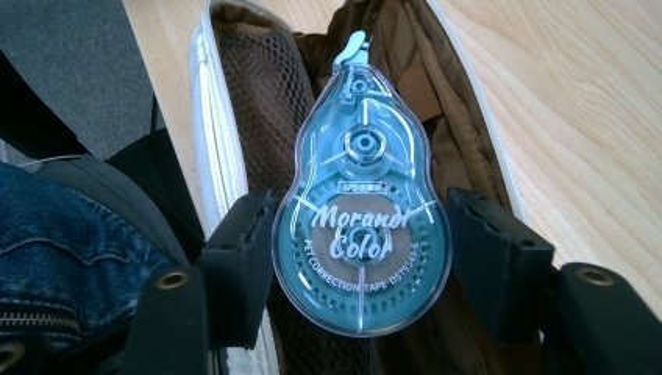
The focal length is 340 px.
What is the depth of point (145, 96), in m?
0.976
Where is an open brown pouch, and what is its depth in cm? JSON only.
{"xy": [267, 102], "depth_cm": 15.5}
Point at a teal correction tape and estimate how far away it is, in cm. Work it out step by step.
Pixel: (359, 227)
Edges: (337, 333), (403, 100)
Span in the image = √((403 − 337)² + (333 − 100)²) = 242 px
Actual span ≈ 6.0 cm
Depth = focal length × actual span / span in the image = 340 × 6.0 / 242 = 8.4 cm
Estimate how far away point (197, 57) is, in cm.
13.7
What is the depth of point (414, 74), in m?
0.140
